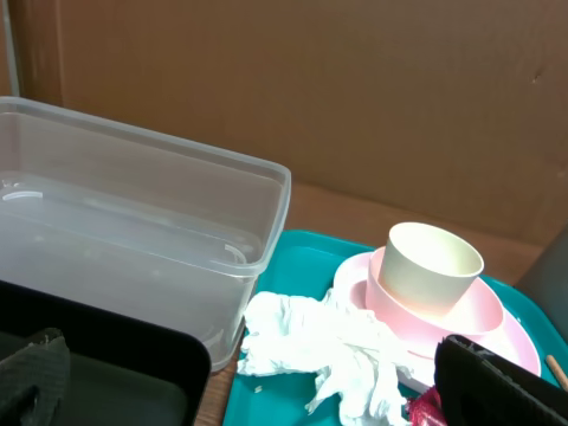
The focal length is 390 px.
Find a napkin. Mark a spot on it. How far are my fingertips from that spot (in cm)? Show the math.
Where the fingertips would meet: at (251, 350), depth ≈ 9.5 cm
Napkin: at (322, 337), depth ≈ 27.6 cm
Forward = object depth - fingertip depth = 27.6 - 9.5 = 18.1 cm
Right of the fingertips ≈ 4.9 cm
Down from the fingertips ≈ 5.5 cm
Straight-line distance = √(forward² + right² + down²) = √(18.1² + 4.9² + 5.5²) = 19.5 cm
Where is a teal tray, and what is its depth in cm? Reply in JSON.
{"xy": [309, 256], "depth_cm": 44.1}
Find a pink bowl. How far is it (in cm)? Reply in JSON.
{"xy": [472, 320], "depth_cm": 31.8}
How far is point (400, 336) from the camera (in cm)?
31.2
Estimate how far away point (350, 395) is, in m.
0.261
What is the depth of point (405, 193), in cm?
60.0
